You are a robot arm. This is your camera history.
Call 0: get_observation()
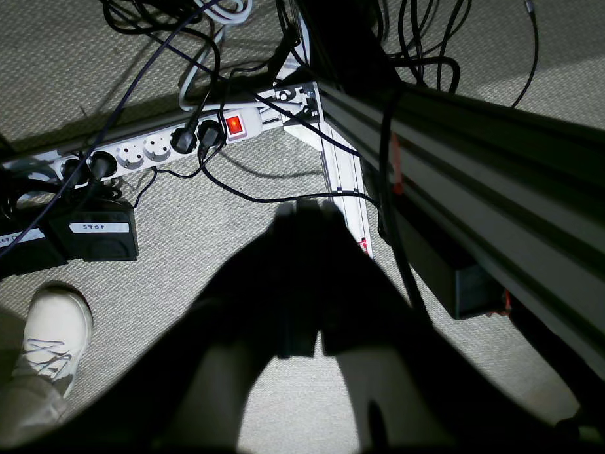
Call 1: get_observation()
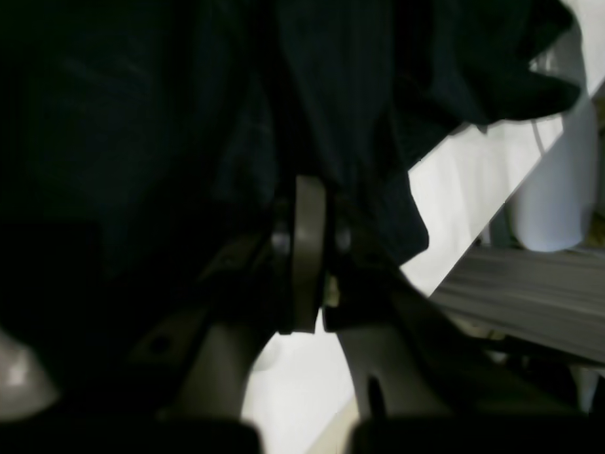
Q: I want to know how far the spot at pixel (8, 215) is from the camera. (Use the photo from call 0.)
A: 24.0 inches or so.
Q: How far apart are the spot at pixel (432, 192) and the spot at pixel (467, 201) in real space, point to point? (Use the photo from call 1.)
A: About 2.0 inches apart.
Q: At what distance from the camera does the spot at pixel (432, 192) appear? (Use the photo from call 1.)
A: Somewhere near 11.1 inches.
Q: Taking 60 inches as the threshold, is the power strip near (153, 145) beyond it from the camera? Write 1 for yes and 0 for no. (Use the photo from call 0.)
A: 0
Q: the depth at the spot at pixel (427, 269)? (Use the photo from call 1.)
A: 11.4 inches from the camera.
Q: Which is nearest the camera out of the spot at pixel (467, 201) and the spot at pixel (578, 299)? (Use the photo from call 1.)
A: The spot at pixel (578, 299) is in front.
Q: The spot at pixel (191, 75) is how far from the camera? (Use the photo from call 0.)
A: 25.9 inches.
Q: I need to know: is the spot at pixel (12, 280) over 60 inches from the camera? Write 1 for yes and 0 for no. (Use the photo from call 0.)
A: 0
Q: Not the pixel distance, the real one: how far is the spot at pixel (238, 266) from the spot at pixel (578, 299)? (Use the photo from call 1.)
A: About 10.3 inches.
